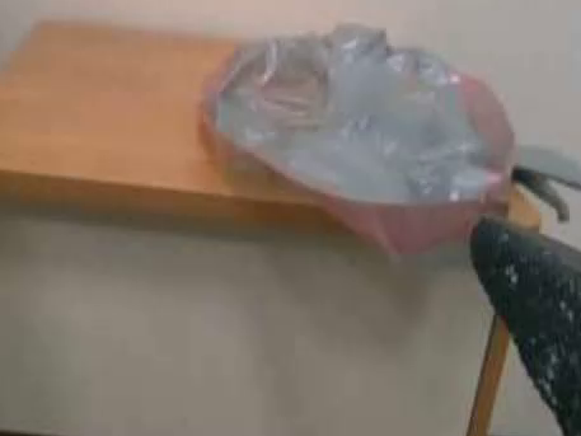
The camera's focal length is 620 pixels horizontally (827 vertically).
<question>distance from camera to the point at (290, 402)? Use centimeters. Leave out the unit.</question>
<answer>45.9</answer>
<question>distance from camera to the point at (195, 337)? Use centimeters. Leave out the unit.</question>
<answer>43.1</answer>
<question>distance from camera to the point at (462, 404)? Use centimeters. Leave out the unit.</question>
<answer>47.9</answer>
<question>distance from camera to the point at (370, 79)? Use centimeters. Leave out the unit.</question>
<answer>47.7</answer>
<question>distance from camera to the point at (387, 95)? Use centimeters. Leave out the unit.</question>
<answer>46.0</answer>
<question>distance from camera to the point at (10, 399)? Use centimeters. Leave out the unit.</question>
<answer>42.7</answer>
